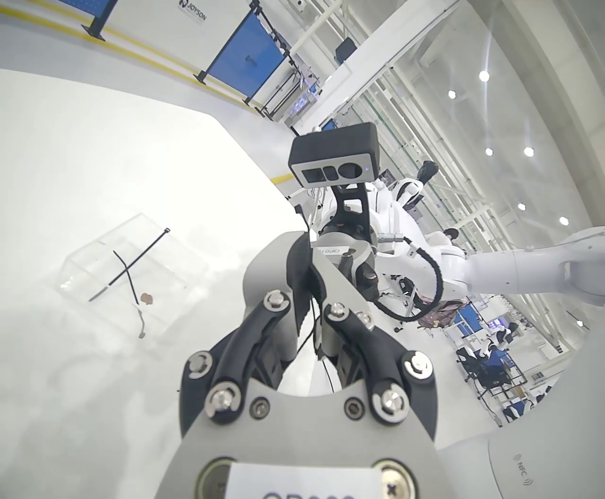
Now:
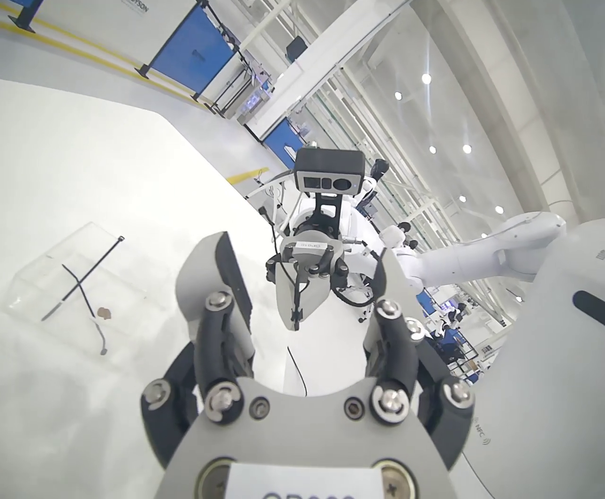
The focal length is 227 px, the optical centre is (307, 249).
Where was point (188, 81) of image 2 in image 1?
[241, 86]
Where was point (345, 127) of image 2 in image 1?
[392, 128]
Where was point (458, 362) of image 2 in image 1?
[503, 387]
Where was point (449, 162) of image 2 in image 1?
[508, 166]
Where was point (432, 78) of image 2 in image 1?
[491, 75]
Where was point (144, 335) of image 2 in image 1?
[179, 323]
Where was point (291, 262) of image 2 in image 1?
moved
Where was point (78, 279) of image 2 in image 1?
[126, 265]
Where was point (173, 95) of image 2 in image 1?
[227, 99]
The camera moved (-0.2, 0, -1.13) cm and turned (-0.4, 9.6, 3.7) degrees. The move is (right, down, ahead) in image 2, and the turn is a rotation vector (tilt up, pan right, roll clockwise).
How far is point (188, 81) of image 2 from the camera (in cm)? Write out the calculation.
Same point in image 1: (241, 86)
Lens distortion: too large to triangulate
Depth ≈ 318.2 cm
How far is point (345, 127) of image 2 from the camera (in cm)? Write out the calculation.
Same point in image 1: (392, 128)
Lens distortion: small
Corrected for the turn = (392, 128) rotated by (0.4, -9.6, -3.7) degrees = (344, 127)
Disparity in x = 344 − 345 = -1 px, too small to triangulate
Depth ≈ 514.7 cm
